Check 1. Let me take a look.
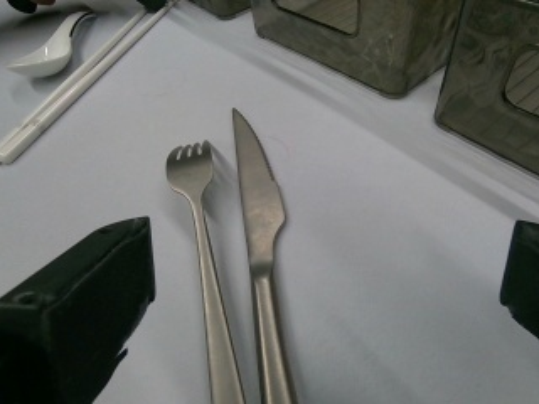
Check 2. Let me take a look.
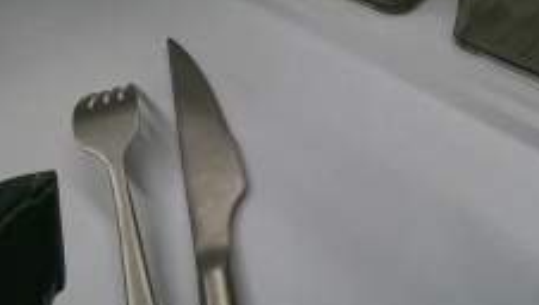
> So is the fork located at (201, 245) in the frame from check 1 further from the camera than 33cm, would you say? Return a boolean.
false
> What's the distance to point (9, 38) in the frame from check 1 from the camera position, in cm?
36.3
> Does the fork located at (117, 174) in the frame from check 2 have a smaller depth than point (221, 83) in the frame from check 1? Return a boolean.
true
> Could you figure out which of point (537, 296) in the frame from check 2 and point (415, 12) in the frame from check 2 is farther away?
point (415, 12) in the frame from check 2
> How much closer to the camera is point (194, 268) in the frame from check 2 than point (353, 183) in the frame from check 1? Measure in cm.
3.3
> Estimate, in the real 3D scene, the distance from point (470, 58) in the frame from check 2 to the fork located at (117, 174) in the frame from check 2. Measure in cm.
14.4
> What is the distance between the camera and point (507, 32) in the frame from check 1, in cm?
15.3
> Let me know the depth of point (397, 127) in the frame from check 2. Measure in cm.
18.9
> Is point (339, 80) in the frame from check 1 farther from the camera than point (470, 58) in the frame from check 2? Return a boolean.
true
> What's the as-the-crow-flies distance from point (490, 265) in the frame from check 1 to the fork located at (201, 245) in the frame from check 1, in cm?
13.0
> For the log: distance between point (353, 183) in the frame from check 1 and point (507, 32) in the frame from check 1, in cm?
9.5
